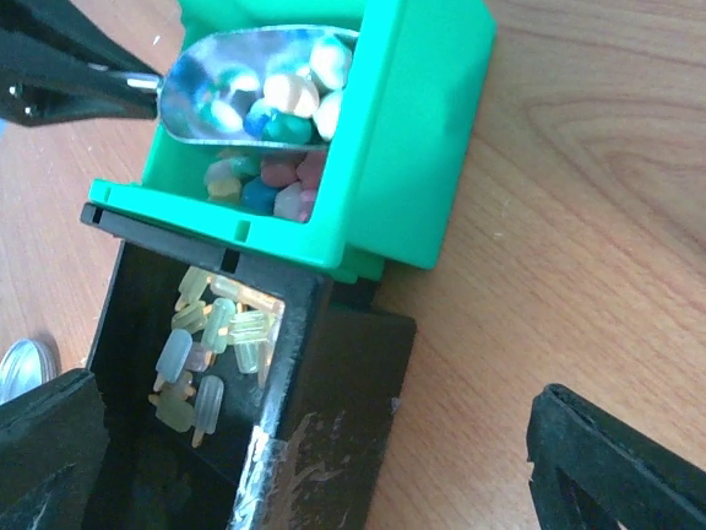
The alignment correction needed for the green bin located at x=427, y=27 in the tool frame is 3.2 cm to the right and 6.5 cm up.
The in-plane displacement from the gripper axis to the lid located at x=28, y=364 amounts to 22.9 cm to the left and 18.2 cm down.
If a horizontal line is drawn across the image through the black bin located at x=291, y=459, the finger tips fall above it.
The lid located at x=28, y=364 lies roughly 36.4 cm from the fingertips.
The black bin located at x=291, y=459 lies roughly 4.5 cm from the fingertips.
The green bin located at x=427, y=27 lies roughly 11.5 cm from the fingertips.
